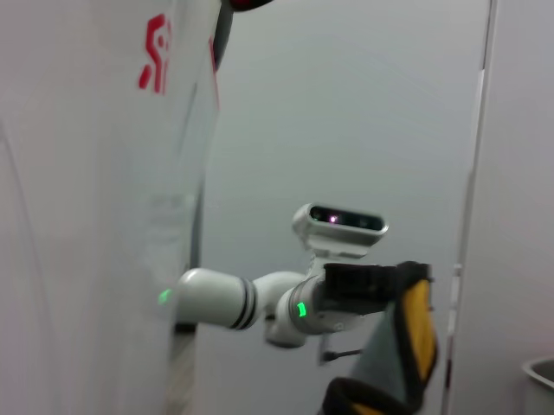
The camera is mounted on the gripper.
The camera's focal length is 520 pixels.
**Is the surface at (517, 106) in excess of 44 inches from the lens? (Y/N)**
N

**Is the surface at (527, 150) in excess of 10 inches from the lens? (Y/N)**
Y

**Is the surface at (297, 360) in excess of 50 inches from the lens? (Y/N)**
N

